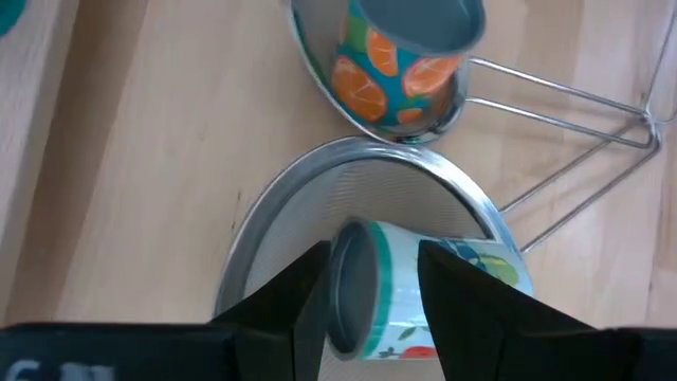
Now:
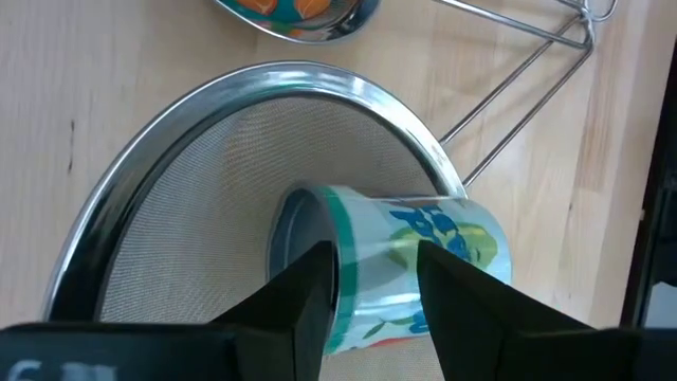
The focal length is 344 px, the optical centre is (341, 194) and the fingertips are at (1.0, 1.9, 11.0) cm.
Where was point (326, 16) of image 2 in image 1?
[418, 123]
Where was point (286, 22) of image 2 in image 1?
[386, 127]
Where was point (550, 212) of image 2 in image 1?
[628, 289]
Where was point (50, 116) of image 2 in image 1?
[225, 191]
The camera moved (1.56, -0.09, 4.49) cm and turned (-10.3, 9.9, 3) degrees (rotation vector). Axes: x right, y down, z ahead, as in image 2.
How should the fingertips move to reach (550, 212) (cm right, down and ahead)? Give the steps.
In image 1: (628, 289)
Lens distortion: small
With the camera's turn undone = (628, 289) rotated by (10.3, -9.9, -3) degrees = (536, 206)
Disparity in x = 536 - 550 = -14 px
Pixels from centre = 536 - 341 = 195 px
Depth = (focal length · move right - pixels from centre · move ahead) / disparity = (344 · 1.56 - 195 · 4.49) / (-14) = (536.64 - 875.55) / (-14) = -338.91 / (-14) = 24.2 cm
Right of the camera ≈ 14.9 cm
Down from the camera ≈ 1.3 cm
Offset = (right, down, depth) - fingertips = (14.9, 1.3, 24.2) - (1.0, 1.9, 11.0) = (13.9, -0.6, 13.2) cm
Would the fingertips close on that exact spot? no
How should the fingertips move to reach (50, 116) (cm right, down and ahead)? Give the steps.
In image 1: (225, 191)
Lens distortion: small
With the camera's turn undone = (225, 191) rotated by (10.3, -9.9, -3) degrees = (149, 134)
Disparity in x = 149 - 50 = 99 px
Pixels from centre = 149 - 341 = -192 px
Depth = (focal length · move right - pixels from centre · move ahead) / disparity = (344 · 1.56 - (-192) · 4.49) / 99 = (536.64 - (-862.08)) / 99 = 1398.72 / 99 = 14.1 cm
Right of the camera ≈ -12.1 cm
Down from the camera ≈ -3.2 cm
Offset = (right, down, depth) - fingertips = (-12.1, -3.2, 14.1) - (1.0, 1.9, 11.0) = (-13.1, -5.1, 3.1) cm
Would the fingertips close on that exact spot? no
